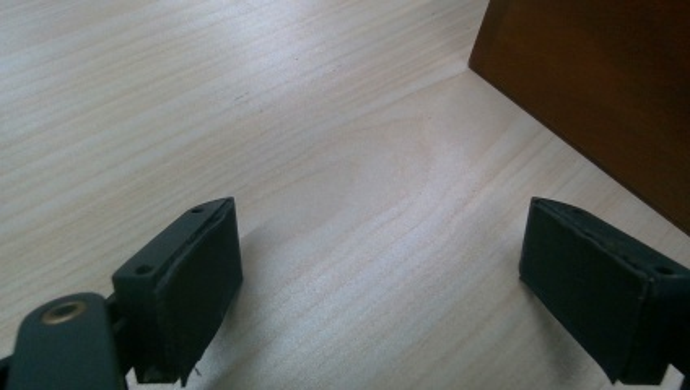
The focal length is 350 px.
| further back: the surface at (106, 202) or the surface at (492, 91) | The surface at (492, 91) |
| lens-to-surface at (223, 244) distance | 3.1 inches |
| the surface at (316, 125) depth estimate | 5.4 inches |
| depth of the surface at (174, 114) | 5.3 inches |
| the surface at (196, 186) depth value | 4.8 inches |
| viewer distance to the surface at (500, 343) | 4.1 inches |
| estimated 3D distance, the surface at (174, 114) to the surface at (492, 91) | 5.0 inches |
